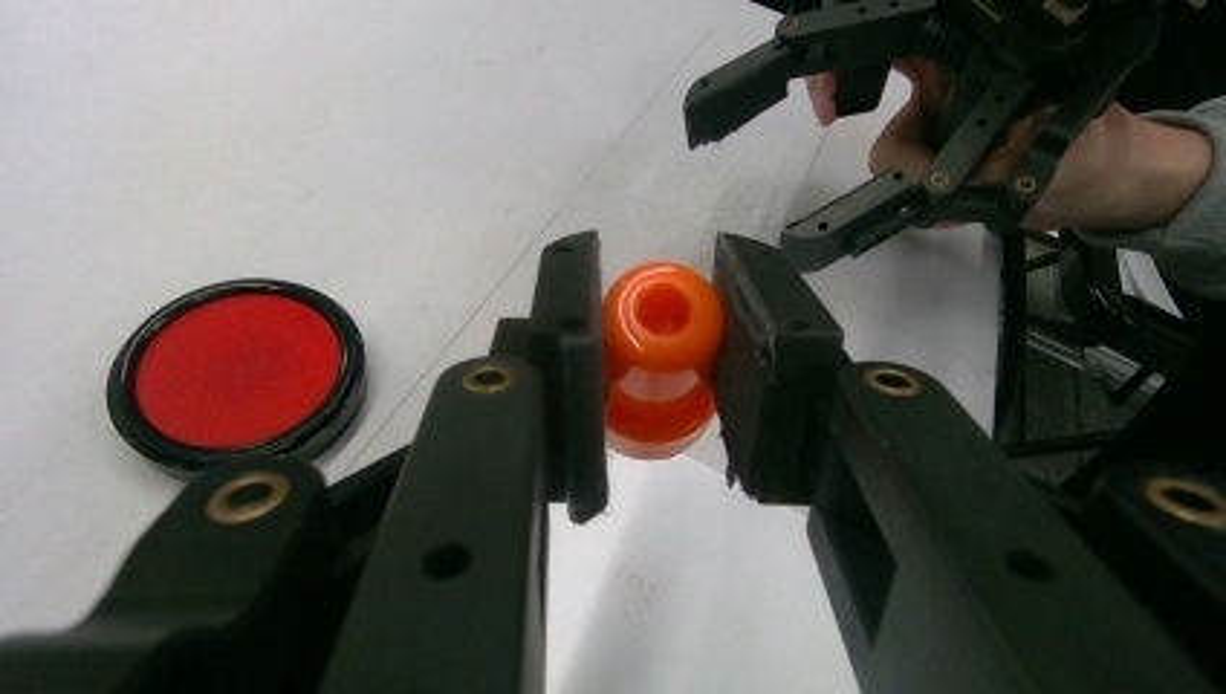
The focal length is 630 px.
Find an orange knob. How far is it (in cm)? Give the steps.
Pixel: (660, 302)
Opposite edges: (663, 264), (663, 455)
Apparent span = 455 - 264 = 191 px
Physical span ~ 3.4 cm
Depth = focal length * physical span / apparent span = 630 * 3.4 / 191 = 11.2 cm
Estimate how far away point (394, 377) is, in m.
0.210
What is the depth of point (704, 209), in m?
0.294
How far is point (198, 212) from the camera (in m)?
0.232
